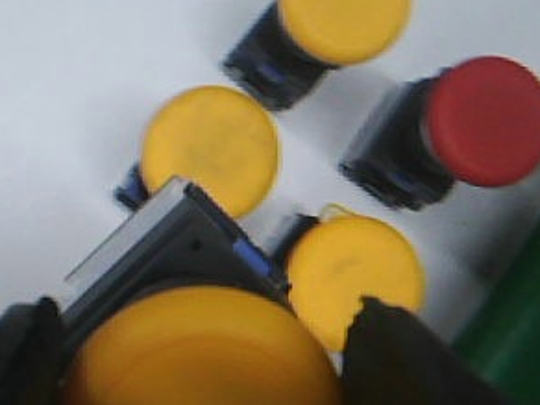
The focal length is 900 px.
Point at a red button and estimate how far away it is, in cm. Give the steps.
Position in the image: (489, 111)
Edge pixels: (489, 58), (489, 185)
Size in pixels = 185 - 58 = 127 px
Actual size ~ 3.7 cm
Depth = focal length * actual size / size in pixels = 900 * 3.7 / 127 = 26.2 cm
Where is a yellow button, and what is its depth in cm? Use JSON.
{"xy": [344, 4], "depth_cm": 25.4}
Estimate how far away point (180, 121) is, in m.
0.243
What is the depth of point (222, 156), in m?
0.244
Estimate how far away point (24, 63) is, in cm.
31.5
